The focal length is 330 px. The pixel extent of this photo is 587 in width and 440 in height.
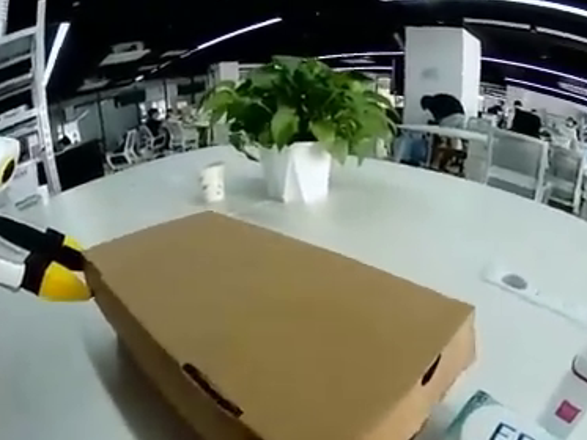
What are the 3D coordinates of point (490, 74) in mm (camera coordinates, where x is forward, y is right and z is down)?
(5340, 3711, -3154)

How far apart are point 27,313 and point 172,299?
0.380 meters

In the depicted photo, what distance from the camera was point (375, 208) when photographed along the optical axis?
0.650 meters

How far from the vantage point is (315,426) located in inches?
3.71

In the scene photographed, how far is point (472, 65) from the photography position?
185.25 inches

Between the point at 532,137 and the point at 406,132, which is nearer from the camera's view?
the point at 532,137

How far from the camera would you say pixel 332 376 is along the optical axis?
0.382 feet

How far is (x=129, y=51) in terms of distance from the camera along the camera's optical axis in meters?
5.315

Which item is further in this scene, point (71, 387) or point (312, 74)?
point (312, 74)

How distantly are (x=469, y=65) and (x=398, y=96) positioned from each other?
56.17 inches

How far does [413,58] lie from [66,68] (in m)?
6.292

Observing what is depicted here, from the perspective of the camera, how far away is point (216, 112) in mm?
638

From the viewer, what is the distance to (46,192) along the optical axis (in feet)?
3.749

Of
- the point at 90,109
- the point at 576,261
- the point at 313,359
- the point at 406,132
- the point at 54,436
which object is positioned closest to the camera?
the point at 313,359

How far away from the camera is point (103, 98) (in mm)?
5563

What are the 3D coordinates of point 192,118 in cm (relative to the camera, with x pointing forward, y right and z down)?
(583.7, -183.9, -196.7)

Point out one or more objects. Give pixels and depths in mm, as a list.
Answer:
- box [276, 337]: 141 mm
- small spray bottle [583, 376]: 125 mm
- paper cup [211, 179]: 720 mm
- potted plant [301, 110]: 603 mm

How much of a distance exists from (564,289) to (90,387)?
1.943ft
